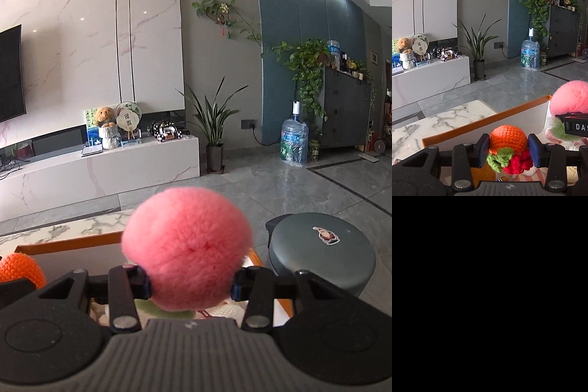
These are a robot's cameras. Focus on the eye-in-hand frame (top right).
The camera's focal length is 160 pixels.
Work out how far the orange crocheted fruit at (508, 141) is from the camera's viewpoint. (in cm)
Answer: 13.0 cm
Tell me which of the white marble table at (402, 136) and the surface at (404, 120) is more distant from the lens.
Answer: the surface at (404, 120)
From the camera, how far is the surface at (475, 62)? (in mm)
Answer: 1711 mm
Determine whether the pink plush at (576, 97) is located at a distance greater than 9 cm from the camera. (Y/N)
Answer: Y
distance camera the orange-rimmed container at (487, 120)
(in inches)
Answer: 11.1 in
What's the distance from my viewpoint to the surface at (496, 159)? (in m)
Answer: 0.132 m
